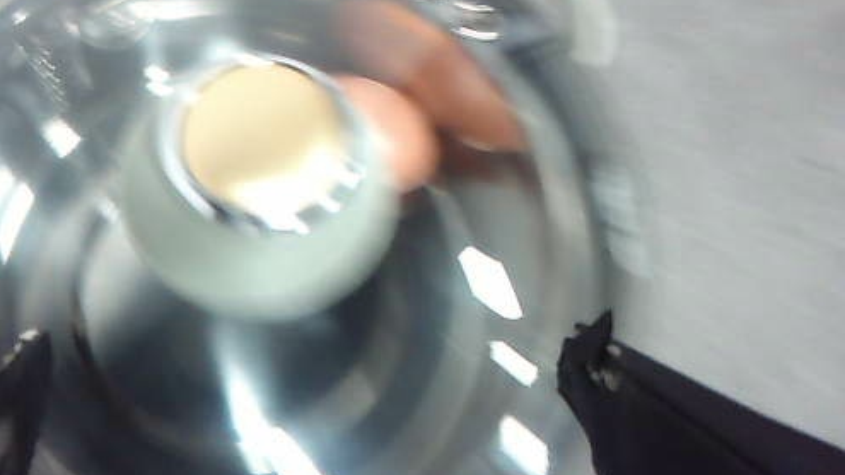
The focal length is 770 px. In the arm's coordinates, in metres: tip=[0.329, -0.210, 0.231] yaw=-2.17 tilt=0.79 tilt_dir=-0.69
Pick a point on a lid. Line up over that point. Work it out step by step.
Lid: pixel (330, 445)
Where the gripper would land: (271, 468)
Offset right in the image ≈ 0.023 m
Offset up in the image ≈ 0.009 m
Image right, in the arm's axes = (cos(yaw), sin(yaw)) = (cos(-2.17), sin(-2.17)) = (-0.564, -0.826)
Image up, in the arm's axes = (-sin(yaw), cos(yaw)) = (0.826, -0.564)
Move = offset right · image right + offset up · image up = 0.023 · (-0.564, -0.826) + 0.009 · (0.826, -0.564) = (-0.006, -0.024) m
Goal = tip + move = (0.329, -0.210) + (-0.006, -0.024) = (0.323, -0.234) m
Distance to move = √((-0.006)² + (-0.024)²) = 0.025 m
Lined up to begin with (within 0.02 m)? 0.025 ≥ 0.02, so no
